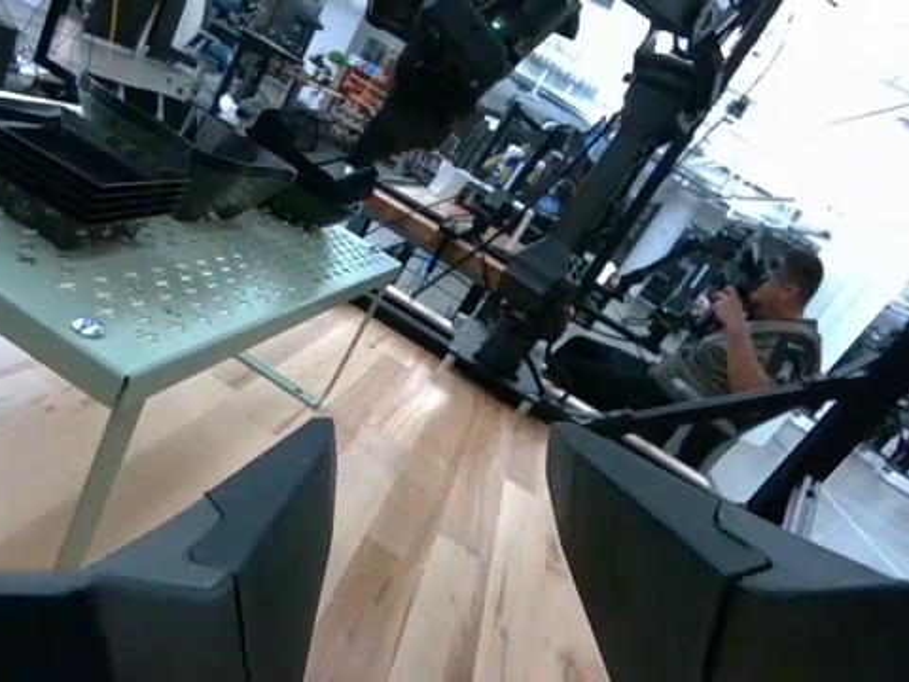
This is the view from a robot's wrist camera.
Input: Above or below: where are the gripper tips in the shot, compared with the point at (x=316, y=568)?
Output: The gripper tips appear above the point at (x=316, y=568) in the shot.
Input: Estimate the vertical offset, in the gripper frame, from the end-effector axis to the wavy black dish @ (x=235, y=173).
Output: It's 3.2 centimetres up in the gripper's frame.
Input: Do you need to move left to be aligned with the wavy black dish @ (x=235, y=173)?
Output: Yes
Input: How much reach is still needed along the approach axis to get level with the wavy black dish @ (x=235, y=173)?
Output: About 22.5 centimetres along the axis.
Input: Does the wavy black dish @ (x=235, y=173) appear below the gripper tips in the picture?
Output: No.
